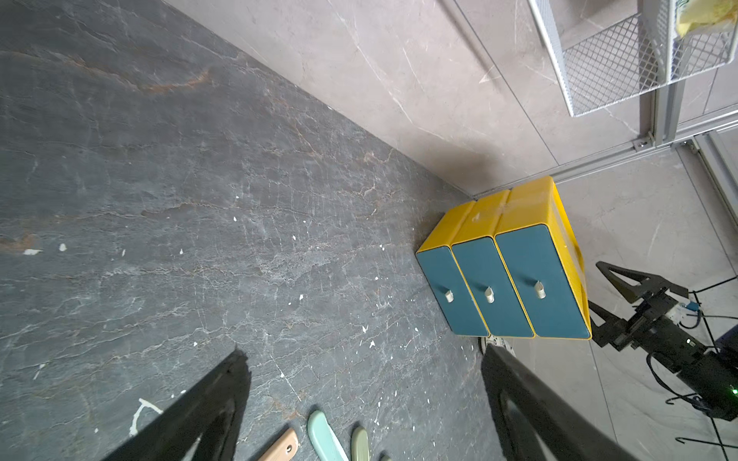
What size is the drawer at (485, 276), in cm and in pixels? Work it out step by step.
Actual span ≈ 18.1 cm
Opposite edges: (470, 240), (512, 336)
Span in the image = √((512 − 470)² + (336 − 240)²) = 105 px
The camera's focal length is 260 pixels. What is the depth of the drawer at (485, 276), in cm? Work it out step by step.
Distance from the camera = focal length × actual span ÷ span in the image = 260 × 18.1 ÷ 105 = 44.8 cm
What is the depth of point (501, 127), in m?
0.535
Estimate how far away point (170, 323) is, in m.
0.222
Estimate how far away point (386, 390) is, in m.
0.371
